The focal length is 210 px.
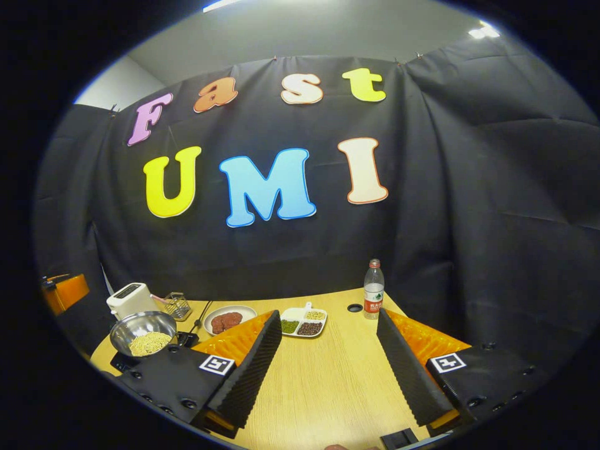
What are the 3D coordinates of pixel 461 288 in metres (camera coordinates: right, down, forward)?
(0.620, 0.284, 0.555)

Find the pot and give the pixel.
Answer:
(143, 331)

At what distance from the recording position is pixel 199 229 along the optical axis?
769mm

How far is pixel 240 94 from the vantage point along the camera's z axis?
720 mm

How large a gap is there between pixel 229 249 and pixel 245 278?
0.152 m

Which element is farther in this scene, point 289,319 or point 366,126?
point 366,126

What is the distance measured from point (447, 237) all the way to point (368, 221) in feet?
1.145

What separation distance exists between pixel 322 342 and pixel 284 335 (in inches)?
4.82

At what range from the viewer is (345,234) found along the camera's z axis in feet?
2.522

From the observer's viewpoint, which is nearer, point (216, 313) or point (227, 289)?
point (216, 313)

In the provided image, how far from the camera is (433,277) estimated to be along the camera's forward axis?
688 millimetres

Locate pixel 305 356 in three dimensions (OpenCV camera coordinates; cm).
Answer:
(0.0, 38.3, 41.3)

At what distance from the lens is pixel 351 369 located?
0.335 metres

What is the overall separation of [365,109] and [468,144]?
1.591 feet

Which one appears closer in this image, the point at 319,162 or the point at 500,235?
the point at 500,235

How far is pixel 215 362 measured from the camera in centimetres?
6.5

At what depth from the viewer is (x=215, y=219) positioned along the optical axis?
76.6 cm

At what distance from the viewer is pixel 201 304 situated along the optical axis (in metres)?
0.759
